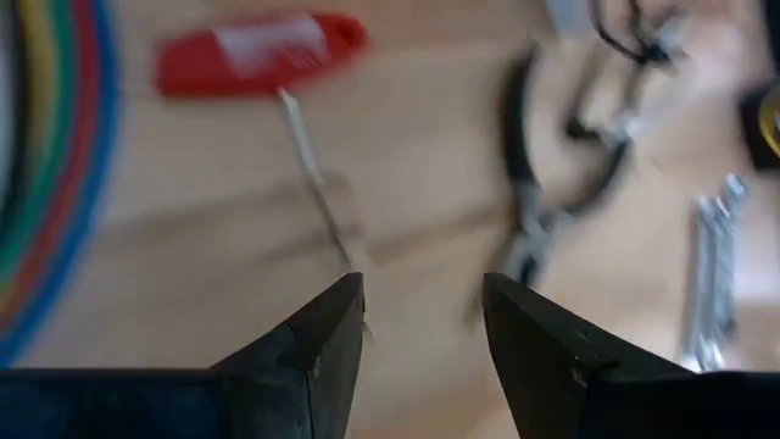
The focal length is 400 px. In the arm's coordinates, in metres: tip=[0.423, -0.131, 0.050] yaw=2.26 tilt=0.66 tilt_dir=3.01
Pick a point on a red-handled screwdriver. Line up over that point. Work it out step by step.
Red-handled screwdriver: pixel (263, 55)
Spot straight below the gripper: (349, 280)
Gap right in the picture ~ -0.038 m
Gap up in the picture ~ 0.080 m
Picture right, in the arm's axes = (cos(yaw), sin(yaw)) = (cos(2.26), sin(2.26)) = (-0.636, 0.772)
Picture up, in the arm's axes = (-sin(yaw), cos(yaw)) = (-0.772, -0.636)
Move = gap right * picture right + gap up * picture up = -0.038 * (-0.636, 0.772) + 0.080 * (-0.772, -0.636) = (-0.038, -0.080) m
Target = tip + move = (0.423, -0.131) + (-0.038, -0.080) = (0.385, -0.211) m
Length of the move = sqrt((-0.038)**2 + (-0.080)**2) = 0.089 m
Lined up before the move (within 0.02 m)? 0.089 >= 0.02, so no
